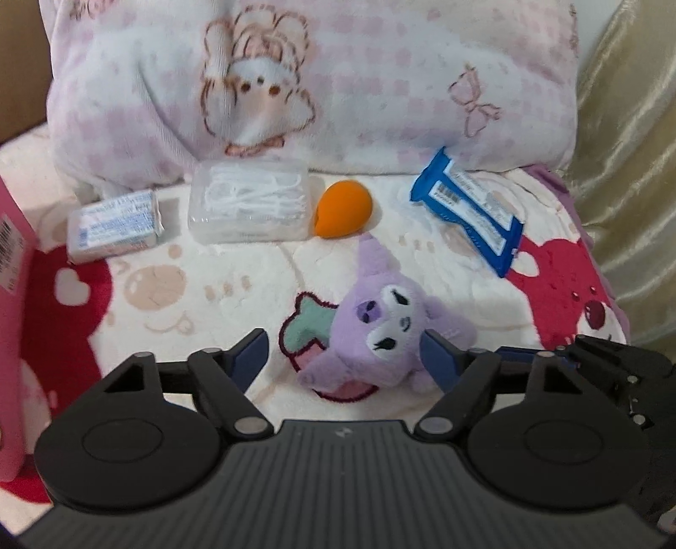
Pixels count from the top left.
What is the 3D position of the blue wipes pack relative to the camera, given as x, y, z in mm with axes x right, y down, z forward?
(121, -50, 278)
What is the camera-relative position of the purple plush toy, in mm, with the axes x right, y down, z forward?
(23, 44, 182)
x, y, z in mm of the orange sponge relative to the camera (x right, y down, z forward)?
(1, -38, 233)
